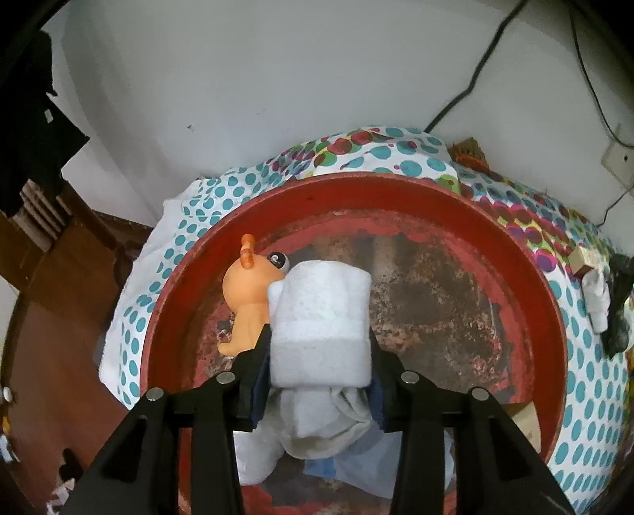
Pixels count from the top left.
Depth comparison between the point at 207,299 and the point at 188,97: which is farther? point at 188,97
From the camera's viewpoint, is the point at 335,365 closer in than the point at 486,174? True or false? true
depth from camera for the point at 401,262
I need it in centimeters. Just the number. 20.0
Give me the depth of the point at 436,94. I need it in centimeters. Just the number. 22.4
